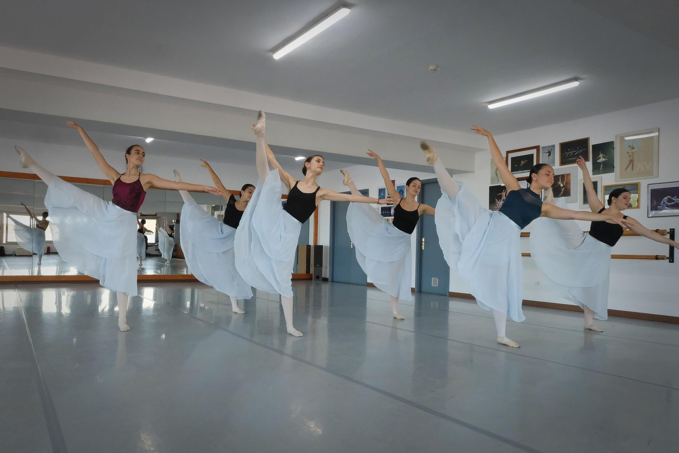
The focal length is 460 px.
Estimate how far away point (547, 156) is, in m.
7.203
